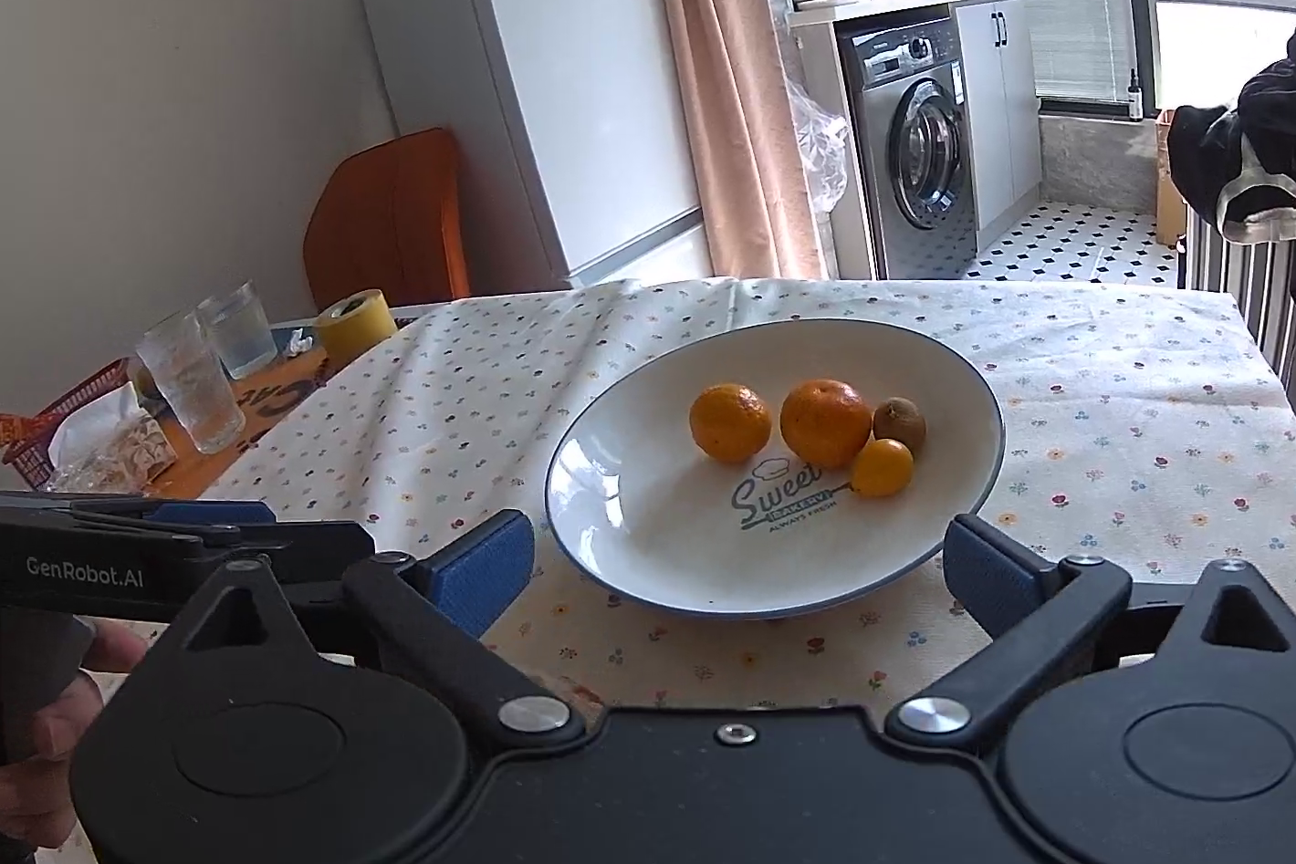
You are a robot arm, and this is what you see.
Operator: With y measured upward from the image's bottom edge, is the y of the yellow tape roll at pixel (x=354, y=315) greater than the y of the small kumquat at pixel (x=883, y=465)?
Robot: Yes.
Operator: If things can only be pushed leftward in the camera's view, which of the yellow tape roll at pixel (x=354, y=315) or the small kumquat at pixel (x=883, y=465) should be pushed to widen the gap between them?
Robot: The yellow tape roll.
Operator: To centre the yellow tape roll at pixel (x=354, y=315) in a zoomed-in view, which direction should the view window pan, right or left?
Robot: Left.
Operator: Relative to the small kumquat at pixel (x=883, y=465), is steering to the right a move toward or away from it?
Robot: Toward.
